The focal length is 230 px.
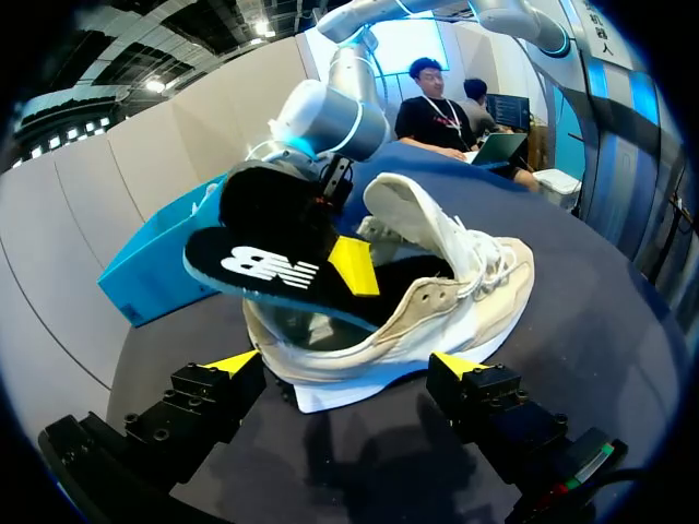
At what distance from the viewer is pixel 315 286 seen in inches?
4.92

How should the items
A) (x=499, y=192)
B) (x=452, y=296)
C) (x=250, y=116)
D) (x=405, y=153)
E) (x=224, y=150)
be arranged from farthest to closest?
(x=224, y=150) > (x=250, y=116) > (x=405, y=153) > (x=499, y=192) > (x=452, y=296)

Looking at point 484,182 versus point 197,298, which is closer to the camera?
point 197,298

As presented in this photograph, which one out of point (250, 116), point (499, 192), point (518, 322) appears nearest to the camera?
point (518, 322)

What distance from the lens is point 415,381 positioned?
0.183 metres

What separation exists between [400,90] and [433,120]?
2.183 ft

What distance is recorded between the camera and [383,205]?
6.29 inches

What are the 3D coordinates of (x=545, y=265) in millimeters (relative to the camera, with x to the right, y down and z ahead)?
(274, -3, 231)

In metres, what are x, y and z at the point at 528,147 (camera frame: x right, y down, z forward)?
(1.969, -1.304, 1.672)

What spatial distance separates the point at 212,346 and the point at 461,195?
20.29 inches

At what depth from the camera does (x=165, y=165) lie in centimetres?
168.3

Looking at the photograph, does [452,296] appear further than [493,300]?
No

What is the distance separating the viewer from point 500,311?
16.1cm

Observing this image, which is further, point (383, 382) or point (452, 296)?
point (383, 382)

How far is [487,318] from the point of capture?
6.24 inches

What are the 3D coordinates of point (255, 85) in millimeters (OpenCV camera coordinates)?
(-892, -1767, 1588)

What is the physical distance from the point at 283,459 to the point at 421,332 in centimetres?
16.5

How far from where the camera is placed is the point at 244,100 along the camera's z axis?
1.670m

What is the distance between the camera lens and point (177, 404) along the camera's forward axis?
0.163ft

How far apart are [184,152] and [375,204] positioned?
2.731 metres

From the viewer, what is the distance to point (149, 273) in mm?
290

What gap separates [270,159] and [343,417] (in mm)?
286

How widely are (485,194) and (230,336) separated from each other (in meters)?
0.526
